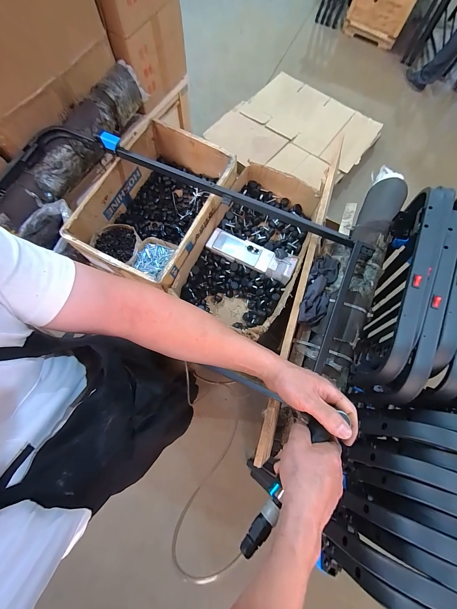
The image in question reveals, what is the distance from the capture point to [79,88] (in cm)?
80.4

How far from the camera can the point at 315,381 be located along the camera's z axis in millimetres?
366

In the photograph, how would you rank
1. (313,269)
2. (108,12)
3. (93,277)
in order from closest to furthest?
(93,277) < (313,269) < (108,12)

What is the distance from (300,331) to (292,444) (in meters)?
0.391

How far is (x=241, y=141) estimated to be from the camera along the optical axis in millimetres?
1768

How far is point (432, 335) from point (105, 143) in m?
0.967

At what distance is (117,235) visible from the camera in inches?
32.01

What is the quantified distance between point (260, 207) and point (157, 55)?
0.855 m

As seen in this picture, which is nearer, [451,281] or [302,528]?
[302,528]

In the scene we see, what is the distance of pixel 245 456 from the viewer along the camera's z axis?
1.303 meters

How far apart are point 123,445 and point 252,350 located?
0.273 meters

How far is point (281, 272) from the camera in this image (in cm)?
76.2

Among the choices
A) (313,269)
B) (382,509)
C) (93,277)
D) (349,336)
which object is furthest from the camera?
(313,269)

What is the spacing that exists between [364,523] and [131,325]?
609mm

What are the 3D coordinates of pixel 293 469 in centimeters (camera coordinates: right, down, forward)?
(8.4, 21.3, 30.5)

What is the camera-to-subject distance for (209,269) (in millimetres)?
817

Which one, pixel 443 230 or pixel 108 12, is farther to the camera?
pixel 108 12

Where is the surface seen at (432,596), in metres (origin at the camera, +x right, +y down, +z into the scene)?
(0.300, 0.429, 0.347)

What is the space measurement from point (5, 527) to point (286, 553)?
26.3cm

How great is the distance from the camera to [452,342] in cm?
45.3

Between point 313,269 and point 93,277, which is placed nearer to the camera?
point 93,277

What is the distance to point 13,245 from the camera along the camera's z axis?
0.255m

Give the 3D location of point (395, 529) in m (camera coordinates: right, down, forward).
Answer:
(0.278, 0.373, 0.392)
